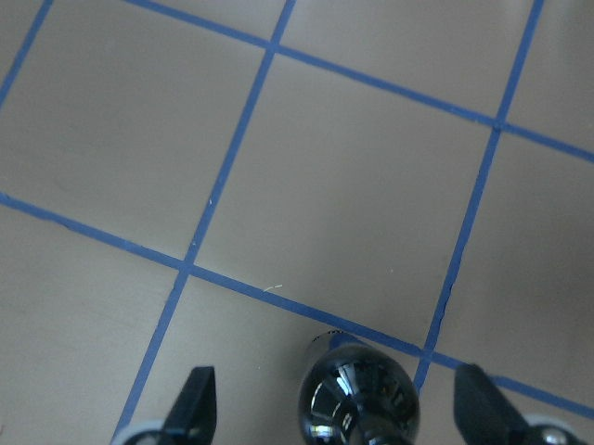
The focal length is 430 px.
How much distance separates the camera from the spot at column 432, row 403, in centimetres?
39.4 cm
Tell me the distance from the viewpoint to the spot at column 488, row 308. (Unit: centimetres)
40.7 cm
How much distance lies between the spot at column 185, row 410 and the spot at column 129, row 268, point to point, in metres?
0.320 m
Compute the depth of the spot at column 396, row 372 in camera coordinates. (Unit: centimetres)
25.4 cm
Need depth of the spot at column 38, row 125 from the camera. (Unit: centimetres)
43.1 cm
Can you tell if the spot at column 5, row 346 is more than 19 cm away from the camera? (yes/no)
yes
